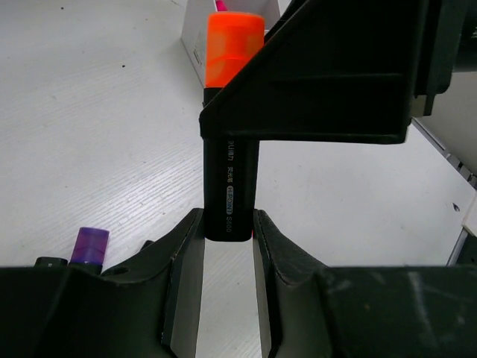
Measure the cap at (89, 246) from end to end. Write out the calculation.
Physical size ≈ 3.0 cm
Opposite edges: (86, 263), (93, 228)
Size in pixels = sqrt((93 - 86)^2 + (263 - 228)^2) = 36 px
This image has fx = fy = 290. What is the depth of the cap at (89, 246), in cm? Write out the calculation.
Distance from the camera = focal length * physical size / size in pixels = 290 * 3.0 / 36 = 24.2 cm
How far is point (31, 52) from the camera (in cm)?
33.4
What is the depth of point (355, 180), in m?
0.438
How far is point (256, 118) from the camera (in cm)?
11.7
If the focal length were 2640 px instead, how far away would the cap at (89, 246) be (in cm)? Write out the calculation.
Distance from the camera = focal length * physical size / size in pixels = 2640 * 3.0 / 36 = 220.0 cm
